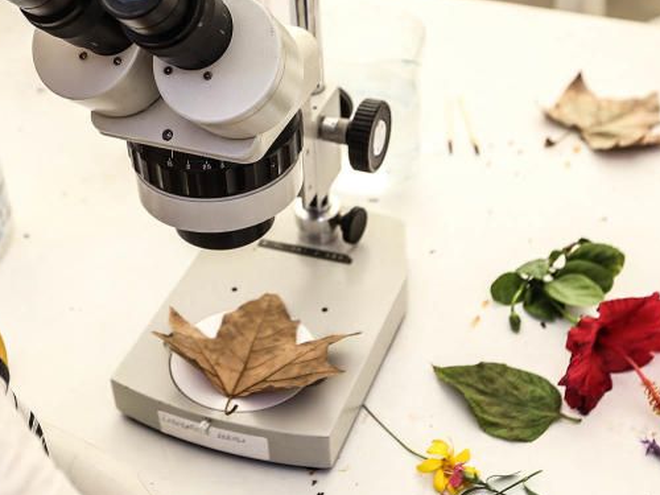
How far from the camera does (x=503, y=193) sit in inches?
40.8

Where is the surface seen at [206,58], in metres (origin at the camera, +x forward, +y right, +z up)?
(0.61, -0.07, 0.11)

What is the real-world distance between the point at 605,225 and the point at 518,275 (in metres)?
0.14

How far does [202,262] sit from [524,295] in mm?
278

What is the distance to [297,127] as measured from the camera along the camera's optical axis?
2.34ft

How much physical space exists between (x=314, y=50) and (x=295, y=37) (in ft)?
0.15

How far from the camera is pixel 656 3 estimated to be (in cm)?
286

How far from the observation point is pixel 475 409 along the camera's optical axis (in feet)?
2.69

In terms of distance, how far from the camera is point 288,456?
778mm

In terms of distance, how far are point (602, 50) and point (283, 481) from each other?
680 mm

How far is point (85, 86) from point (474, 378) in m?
0.39

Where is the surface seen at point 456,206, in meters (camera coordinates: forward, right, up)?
(1.02, 0.12, 0.04)

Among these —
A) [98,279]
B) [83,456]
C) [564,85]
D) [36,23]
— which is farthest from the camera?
[564,85]

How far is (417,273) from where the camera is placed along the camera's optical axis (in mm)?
953

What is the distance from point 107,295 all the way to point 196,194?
30 centimetres

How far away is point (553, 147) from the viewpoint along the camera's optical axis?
42.7 inches

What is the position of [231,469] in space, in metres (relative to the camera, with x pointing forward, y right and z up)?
(0.79, -0.08, -0.17)

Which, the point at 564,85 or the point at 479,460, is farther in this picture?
the point at 564,85

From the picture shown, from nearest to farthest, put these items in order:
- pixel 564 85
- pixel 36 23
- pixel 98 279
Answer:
pixel 36 23, pixel 98 279, pixel 564 85

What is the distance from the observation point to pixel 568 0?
143 centimetres

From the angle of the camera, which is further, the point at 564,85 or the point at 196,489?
the point at 564,85

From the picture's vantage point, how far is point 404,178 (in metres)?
1.05

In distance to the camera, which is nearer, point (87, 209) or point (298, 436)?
point (298, 436)
